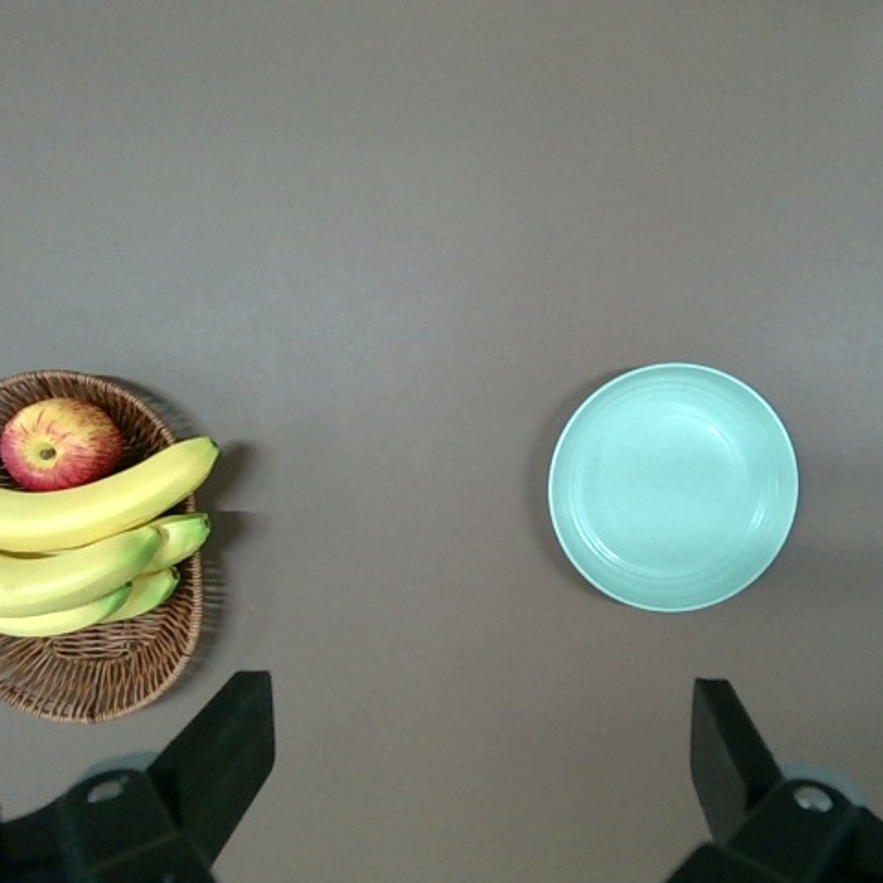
Input: Would it be wrong to call the mint-green plate at pixel 672,486 the larger one compared with the apple?
Output: No
Input: To photograph it on a seamless paper sweep, which of the apple or the mint-green plate at pixel 672,486 would need the longer sheet?
Output: The mint-green plate
